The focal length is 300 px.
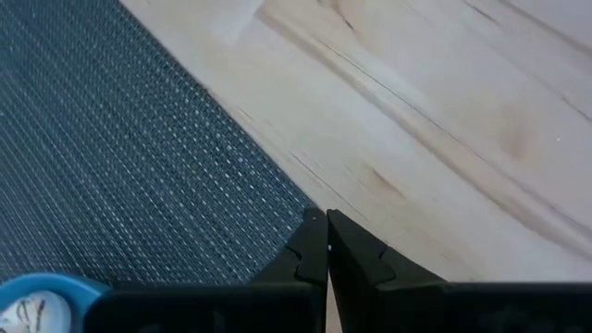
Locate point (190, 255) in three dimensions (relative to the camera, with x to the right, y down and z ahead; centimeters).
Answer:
(-6.5, 5.2, 18.0)

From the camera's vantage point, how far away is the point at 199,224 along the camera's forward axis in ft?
0.59

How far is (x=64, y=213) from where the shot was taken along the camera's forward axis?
0.697 ft

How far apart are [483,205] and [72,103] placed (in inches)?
10.44

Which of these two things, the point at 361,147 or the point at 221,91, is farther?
the point at 221,91

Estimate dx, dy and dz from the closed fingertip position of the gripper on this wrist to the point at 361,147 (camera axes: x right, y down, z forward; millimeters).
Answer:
(22, -29, 43)

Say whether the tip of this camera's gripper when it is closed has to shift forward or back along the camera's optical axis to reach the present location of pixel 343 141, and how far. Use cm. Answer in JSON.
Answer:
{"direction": "forward", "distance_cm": 4.6}

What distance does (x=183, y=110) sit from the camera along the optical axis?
18.4 cm

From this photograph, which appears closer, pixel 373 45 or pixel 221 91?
pixel 373 45

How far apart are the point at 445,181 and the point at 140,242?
0.18 meters

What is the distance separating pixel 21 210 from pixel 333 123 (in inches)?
9.66

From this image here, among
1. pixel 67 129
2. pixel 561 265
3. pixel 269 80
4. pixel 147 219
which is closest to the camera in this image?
pixel 561 265

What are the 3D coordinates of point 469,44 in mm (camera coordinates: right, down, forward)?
(80, -57, 138)

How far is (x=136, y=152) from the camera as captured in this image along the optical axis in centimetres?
19.4

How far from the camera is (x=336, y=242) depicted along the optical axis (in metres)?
0.08

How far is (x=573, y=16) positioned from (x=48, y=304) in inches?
12.29

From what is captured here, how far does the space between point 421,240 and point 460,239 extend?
17 millimetres

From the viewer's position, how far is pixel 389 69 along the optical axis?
14.8cm

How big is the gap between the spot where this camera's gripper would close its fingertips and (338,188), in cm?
4.8

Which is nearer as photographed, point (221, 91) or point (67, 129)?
point (221, 91)

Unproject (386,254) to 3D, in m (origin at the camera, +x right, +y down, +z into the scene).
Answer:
(0.021, 0.020, 0.070)

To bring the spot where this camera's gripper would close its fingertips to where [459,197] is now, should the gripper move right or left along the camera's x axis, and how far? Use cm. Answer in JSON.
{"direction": "right", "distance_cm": 6.4}

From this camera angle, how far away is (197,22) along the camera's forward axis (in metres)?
0.18

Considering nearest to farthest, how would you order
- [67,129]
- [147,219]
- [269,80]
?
[269,80] → [147,219] → [67,129]

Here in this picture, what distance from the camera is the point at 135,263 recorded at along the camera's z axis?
0.19 meters

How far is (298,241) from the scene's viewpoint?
0.08 metres

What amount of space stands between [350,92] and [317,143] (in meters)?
0.03
